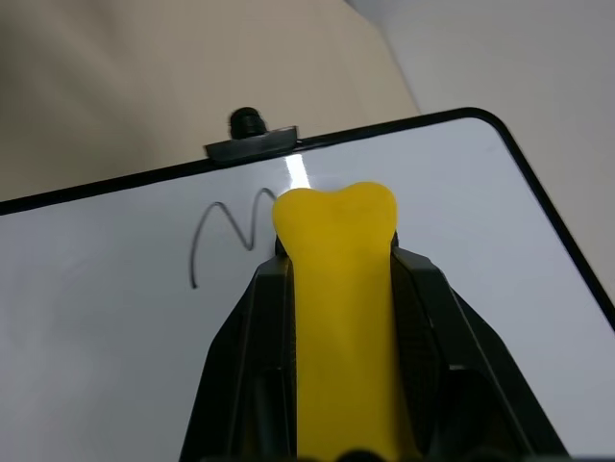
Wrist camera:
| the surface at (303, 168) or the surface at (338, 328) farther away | the surface at (303, 168) |
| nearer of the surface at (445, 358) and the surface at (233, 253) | the surface at (445, 358) |
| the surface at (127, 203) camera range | 11.3 cm |
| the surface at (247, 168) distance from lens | 12.1 cm |
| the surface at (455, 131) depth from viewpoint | 12.9 cm |
